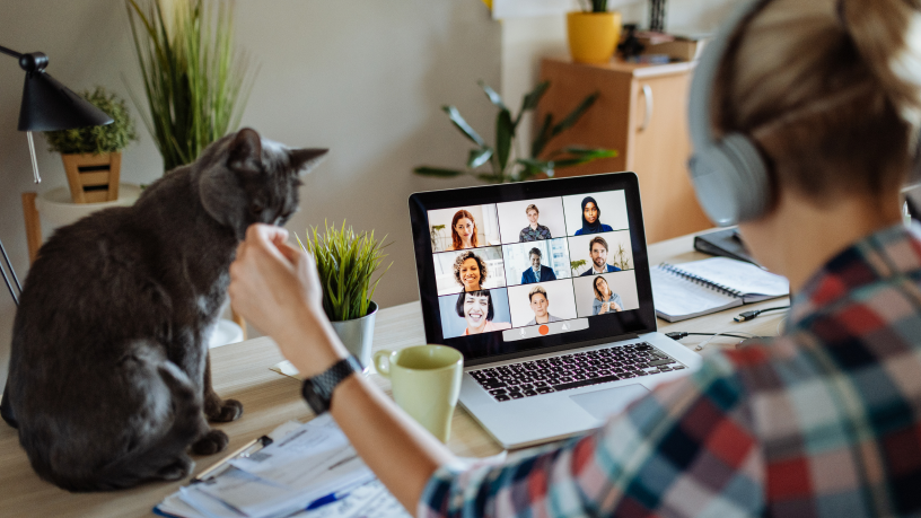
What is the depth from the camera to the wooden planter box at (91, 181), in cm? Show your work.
Edge pixels: (61, 157), (121, 157)
Real span across the line of sight ≈ 15.6 cm
Apparent span = 121 - 61 = 60 px
Focal length ≈ 790 px
Depth = focal length × real span / apparent span = 790 × 15.6 / 60 = 205.4 cm
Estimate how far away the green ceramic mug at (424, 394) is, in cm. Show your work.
Edge pixels: (443, 345), (443, 443)
Real span across the line of sight ≈ 12.4 cm
Apparent span = 443 - 345 = 98 px
Depth = focal length × real span / apparent span = 790 × 12.4 / 98 = 100.0 cm
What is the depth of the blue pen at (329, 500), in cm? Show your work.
Edge pixels: (305, 508), (348, 492)
Real span across the line of sight ≈ 5.2 cm
Apparent span = √((348 - 305)² + (508 - 492)²) = 46 px
Depth = focal length × real span / apparent span = 790 × 5.2 / 46 = 89.3 cm
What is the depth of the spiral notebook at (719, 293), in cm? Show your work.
Edge pixels: (653, 297), (787, 280)
Real span across the line of sight ≈ 26.9 cm
Apparent span = √((787 - 653)² + (297 - 280)²) = 135 px
Depth = focal length × real span / apparent span = 790 × 26.9 / 135 = 157.4 cm
